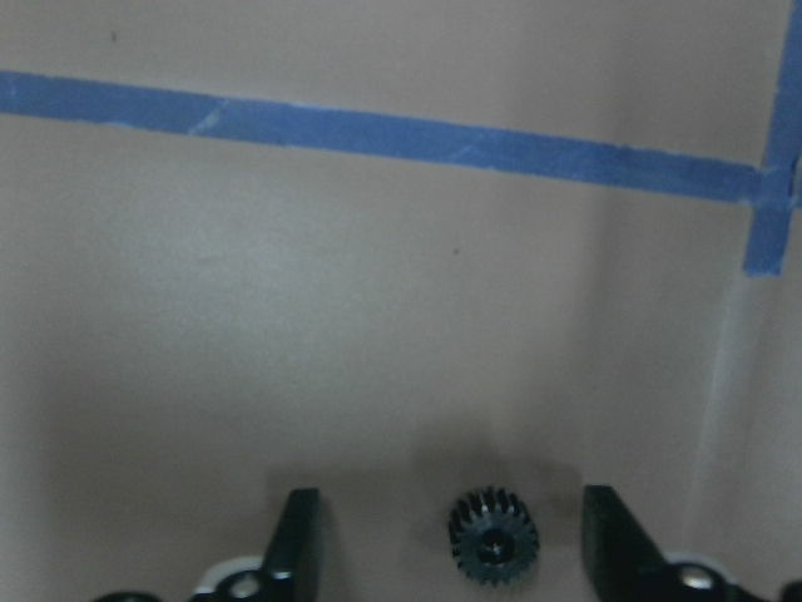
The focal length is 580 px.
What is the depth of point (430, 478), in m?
0.150
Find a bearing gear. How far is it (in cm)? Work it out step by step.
Pixel: (491, 527)
Edge pixels: (470, 493), (512, 577)
Size in pixels = sqrt((512 - 470)^2 + (577 - 493)^2) = 94 px
True size: about 2.3 cm
Distance from the camera = focal length * true size / size in pixels = 580 * 2.3 / 94 = 14.2 cm
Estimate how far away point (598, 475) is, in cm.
15.0
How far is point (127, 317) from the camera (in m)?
0.143
